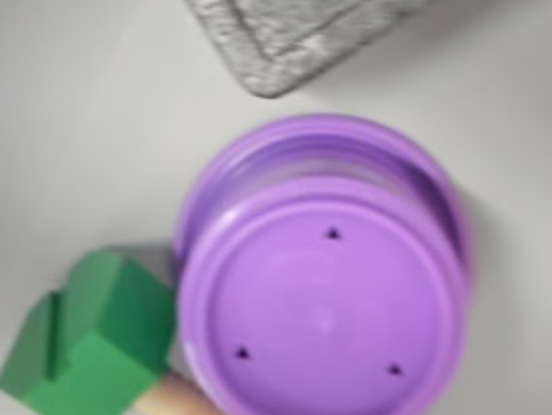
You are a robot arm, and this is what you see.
Say the depth of the point at x=318, y=185. Answer: 6.3 in.
How far apart, point to point, are the point at x=219, y=70 and the point at x=485, y=274? Answer: 2.6 in.
Depth to the point at x=175, y=286, please. Answer: 7.8 in.
The point at x=146, y=14 is how far from the point at x=37, y=109? Answer: 1.1 in.
Tell me how far it is between the point at x=318, y=185 and the point at x=173, y=270. Answer: 2.0 in.
Less than 13 in between the lens and the point at x=37, y=109? Answer: Yes.
